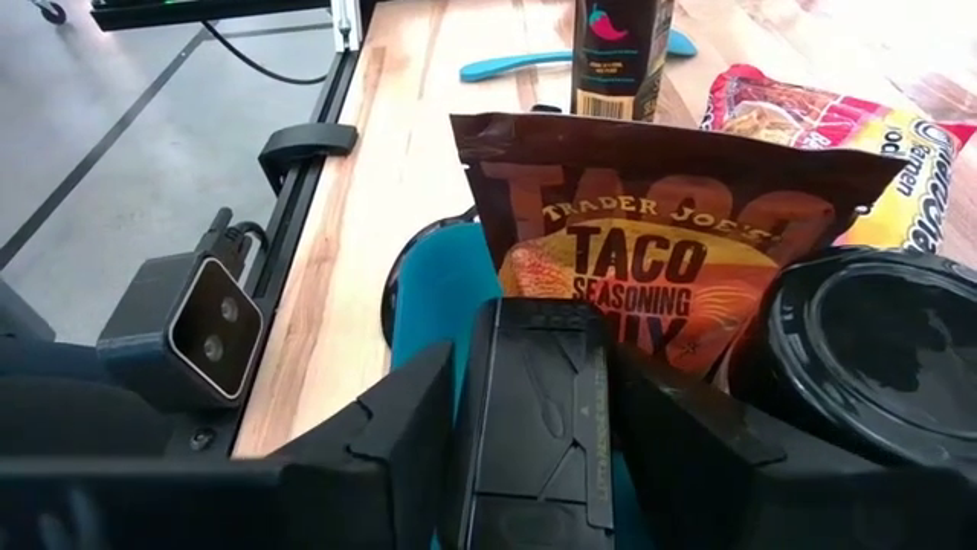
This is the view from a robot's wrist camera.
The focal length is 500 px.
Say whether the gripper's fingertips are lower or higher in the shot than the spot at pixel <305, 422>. Higher
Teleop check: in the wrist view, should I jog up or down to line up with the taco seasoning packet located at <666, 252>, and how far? Up by 2.0 cm
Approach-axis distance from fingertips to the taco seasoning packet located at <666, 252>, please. 1.4 cm
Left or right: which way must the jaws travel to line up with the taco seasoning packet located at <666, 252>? Right
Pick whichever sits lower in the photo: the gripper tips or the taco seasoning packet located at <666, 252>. The gripper tips
